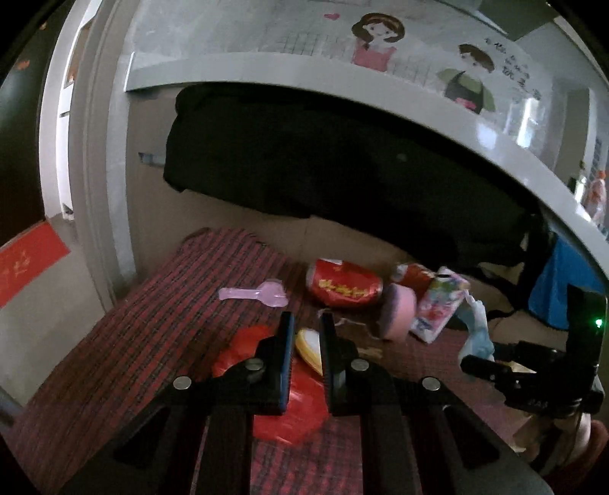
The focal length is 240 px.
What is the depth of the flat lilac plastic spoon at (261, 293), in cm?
34.6
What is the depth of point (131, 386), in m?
0.16
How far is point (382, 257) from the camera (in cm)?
36.9
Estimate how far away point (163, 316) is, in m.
0.24
